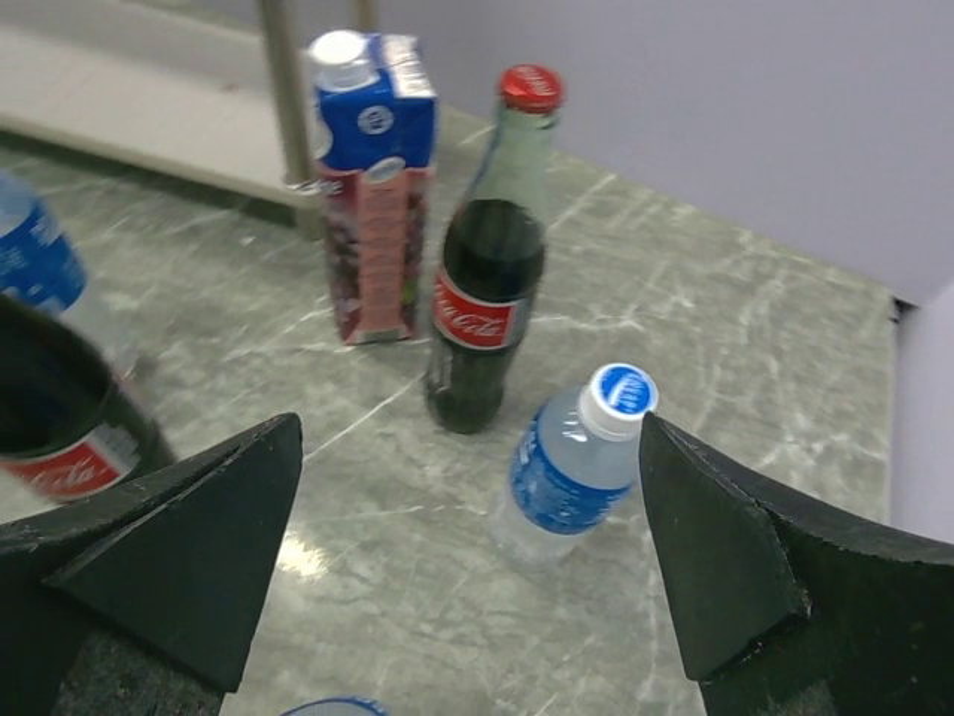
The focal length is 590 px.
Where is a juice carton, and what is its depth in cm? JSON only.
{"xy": [376, 97], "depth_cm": 31.5}
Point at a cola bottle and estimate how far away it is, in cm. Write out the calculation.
Pixel: (492, 264)
Edges: (447, 237), (542, 259)
Span in the image = sqrt((542 - 447)**2 + (259 - 237)**2) = 98 px
Actual span ~ 5.3 cm
Depth = focal length * actual span / span in the image = 590 * 5.3 / 98 = 31.9 cm
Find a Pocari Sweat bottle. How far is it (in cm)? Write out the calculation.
Pixel: (574, 466)
Edges: (531, 420), (617, 501)
Span in the image = sqrt((617 - 531)**2 + (501 - 420)**2) = 118 px
Actual span ~ 5.8 cm
Depth = focal length * actual span / span in the image = 590 * 5.8 / 118 = 29.0 cm
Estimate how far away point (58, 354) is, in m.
0.238
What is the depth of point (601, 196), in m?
0.642
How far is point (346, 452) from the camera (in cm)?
44.3
